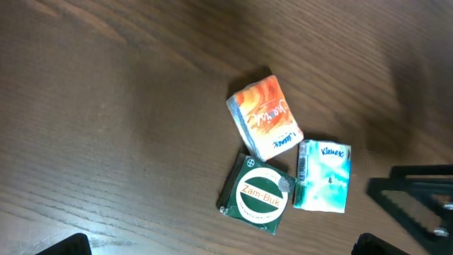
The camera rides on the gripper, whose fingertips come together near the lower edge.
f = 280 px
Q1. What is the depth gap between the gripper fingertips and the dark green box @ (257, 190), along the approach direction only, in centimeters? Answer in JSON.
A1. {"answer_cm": 15.8}

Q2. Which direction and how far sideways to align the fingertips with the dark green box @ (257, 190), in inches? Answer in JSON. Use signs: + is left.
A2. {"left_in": -1.5}

